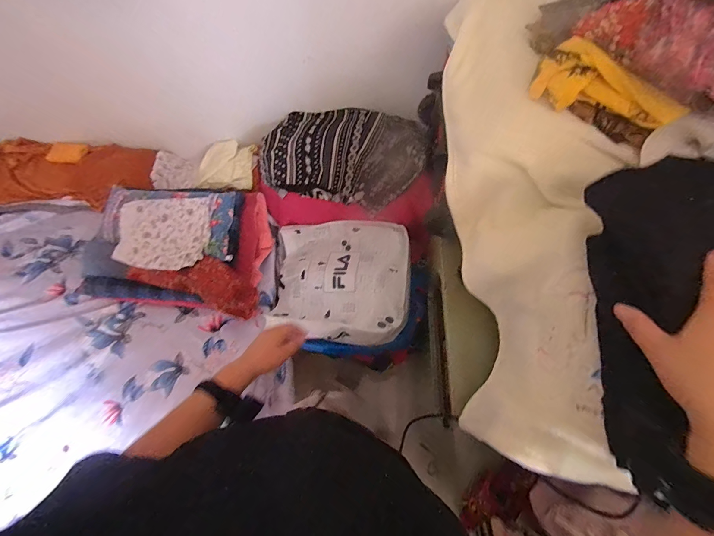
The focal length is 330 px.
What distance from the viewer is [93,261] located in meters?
1.01

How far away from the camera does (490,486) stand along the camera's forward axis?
535 millimetres

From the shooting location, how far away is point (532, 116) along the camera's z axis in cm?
49.8

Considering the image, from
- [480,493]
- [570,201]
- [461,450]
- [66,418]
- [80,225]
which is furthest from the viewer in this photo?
[80,225]

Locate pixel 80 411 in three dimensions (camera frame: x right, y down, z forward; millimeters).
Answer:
(-787, 407, 928)

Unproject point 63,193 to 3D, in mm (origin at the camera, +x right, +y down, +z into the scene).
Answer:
(-1045, -265, 1161)

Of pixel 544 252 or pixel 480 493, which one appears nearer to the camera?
pixel 544 252

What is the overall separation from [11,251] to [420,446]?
153.6cm

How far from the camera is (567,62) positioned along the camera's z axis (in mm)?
467

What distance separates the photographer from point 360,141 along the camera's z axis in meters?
0.91

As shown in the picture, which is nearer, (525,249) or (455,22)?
(525,249)

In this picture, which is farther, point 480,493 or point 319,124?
point 319,124

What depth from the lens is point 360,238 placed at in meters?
1.01

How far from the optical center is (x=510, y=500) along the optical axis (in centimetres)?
51.3

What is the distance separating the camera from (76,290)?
1045 mm

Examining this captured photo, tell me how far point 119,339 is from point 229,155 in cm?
67.3

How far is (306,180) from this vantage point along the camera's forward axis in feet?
3.00

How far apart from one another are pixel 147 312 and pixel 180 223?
0.31 metres

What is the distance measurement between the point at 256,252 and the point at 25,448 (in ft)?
2.71

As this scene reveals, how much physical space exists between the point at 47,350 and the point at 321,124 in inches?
42.18

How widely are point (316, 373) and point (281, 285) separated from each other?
702 millimetres

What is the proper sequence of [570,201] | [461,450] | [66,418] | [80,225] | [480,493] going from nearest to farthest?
[570,201], [480,493], [461,450], [66,418], [80,225]

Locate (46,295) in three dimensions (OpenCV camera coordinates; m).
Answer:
(-1.008, 0.088, 1.058)
